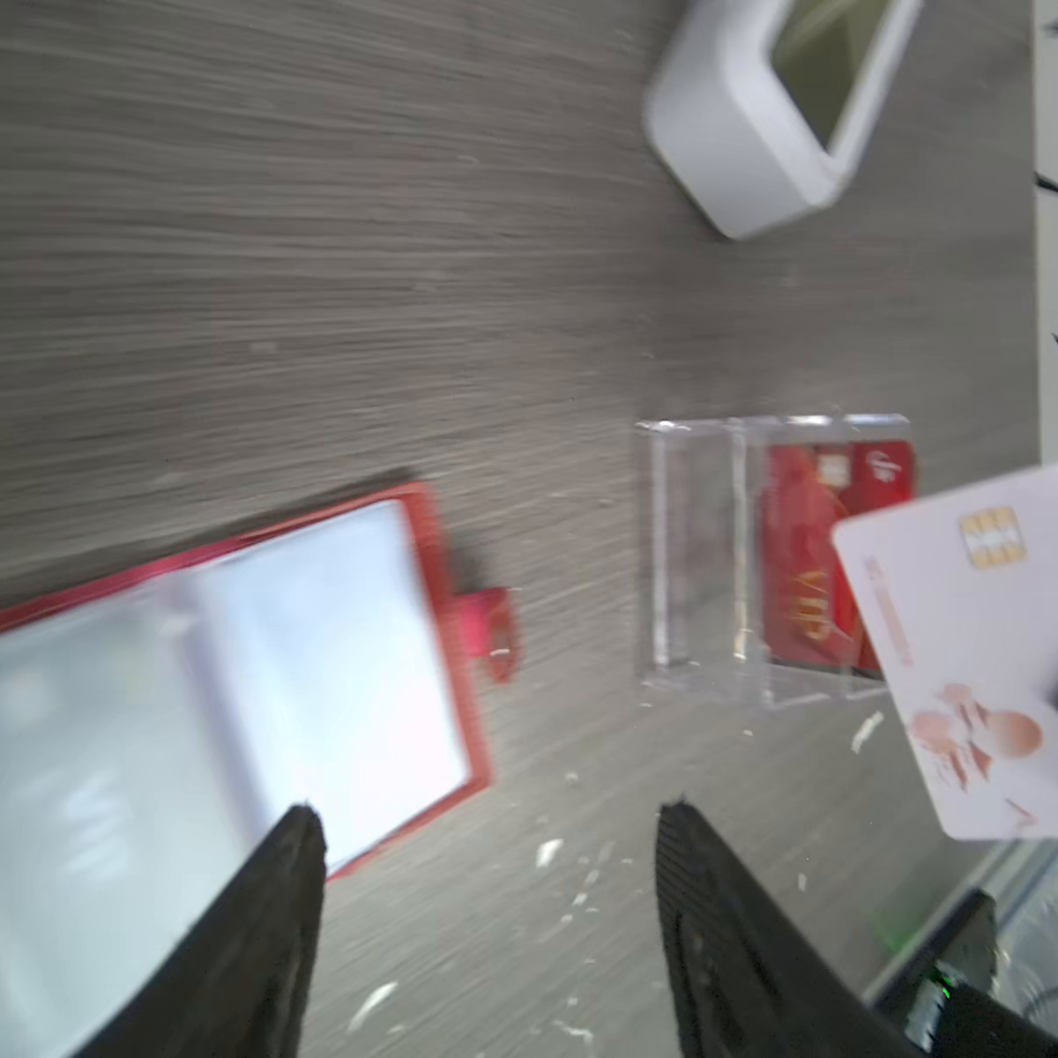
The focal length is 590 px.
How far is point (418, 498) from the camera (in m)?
0.191
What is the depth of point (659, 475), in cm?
24.2
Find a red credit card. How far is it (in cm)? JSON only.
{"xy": [808, 559], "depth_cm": 23.3}
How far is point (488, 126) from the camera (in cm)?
20.1
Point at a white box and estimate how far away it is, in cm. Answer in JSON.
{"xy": [754, 120], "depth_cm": 20.9}
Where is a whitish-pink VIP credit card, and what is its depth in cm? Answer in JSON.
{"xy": [1030, 640], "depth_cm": 12.2}
